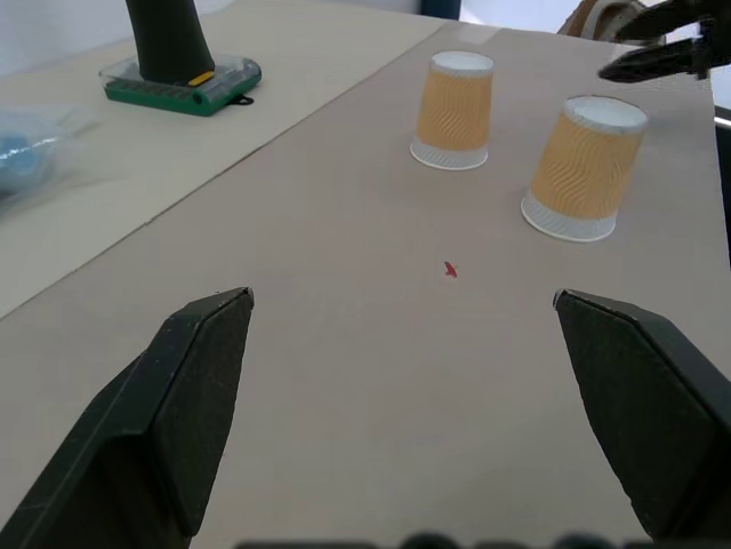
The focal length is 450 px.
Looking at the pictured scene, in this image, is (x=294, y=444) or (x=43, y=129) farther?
(x=43, y=129)

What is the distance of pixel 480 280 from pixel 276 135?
25.7 centimetres

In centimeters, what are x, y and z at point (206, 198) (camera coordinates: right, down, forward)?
(-12.5, -6.0, 35.3)

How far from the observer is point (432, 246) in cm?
31.1

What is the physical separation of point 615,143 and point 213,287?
0.890 ft

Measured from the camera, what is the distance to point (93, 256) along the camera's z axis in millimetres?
301

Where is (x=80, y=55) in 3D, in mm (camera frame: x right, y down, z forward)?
(-384, -296, 599)

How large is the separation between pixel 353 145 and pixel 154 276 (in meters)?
0.216

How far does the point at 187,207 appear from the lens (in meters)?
0.344

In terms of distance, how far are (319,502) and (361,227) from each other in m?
0.191

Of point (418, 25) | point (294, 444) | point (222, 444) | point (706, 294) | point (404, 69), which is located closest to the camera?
point (222, 444)

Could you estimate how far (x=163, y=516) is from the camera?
6.6 centimetres

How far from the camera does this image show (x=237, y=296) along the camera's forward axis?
0.095 m

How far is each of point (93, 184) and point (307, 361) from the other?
0.854 ft

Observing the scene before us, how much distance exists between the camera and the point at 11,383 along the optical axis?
0.227 metres

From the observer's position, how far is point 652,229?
13.02 inches

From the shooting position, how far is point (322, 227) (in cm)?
32.6

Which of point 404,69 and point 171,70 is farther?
point 404,69

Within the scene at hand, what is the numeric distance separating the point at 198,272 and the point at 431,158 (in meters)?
0.218

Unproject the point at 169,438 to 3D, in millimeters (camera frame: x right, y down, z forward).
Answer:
(-27, 23, 62)

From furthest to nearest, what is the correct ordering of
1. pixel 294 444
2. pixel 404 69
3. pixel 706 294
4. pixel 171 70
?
pixel 404 69 → pixel 171 70 → pixel 706 294 → pixel 294 444

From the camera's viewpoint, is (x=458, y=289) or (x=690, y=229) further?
(x=690, y=229)

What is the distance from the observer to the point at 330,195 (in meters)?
0.356
